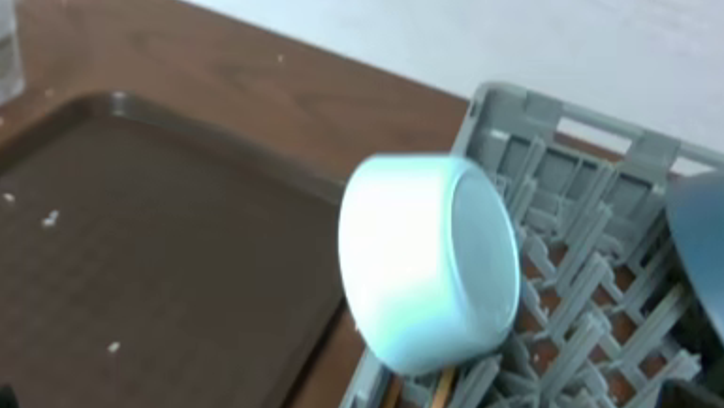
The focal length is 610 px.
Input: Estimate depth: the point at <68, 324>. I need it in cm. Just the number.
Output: 38.1
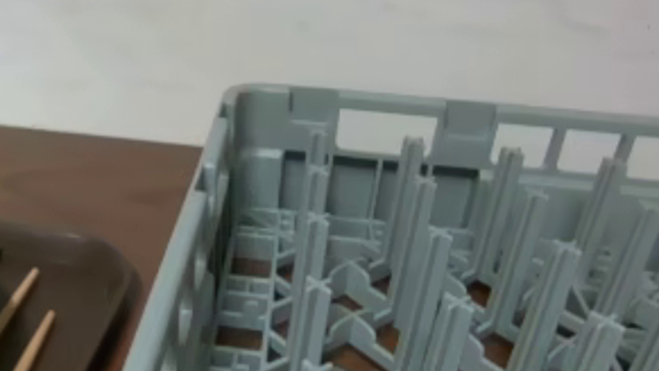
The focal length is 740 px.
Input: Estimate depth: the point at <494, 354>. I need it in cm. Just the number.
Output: 40.2
